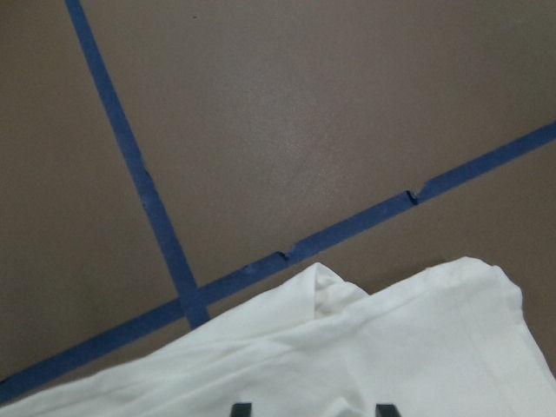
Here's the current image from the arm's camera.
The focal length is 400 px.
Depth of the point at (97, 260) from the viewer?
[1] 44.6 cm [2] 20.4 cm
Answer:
2
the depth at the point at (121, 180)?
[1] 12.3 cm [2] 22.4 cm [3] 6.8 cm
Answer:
2
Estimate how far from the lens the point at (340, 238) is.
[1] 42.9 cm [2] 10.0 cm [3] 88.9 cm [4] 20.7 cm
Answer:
4
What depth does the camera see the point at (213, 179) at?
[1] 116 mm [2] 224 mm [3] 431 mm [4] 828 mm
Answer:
2
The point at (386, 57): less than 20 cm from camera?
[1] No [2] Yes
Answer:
1
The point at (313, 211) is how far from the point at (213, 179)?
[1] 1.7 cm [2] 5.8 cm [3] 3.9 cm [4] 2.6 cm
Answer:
2
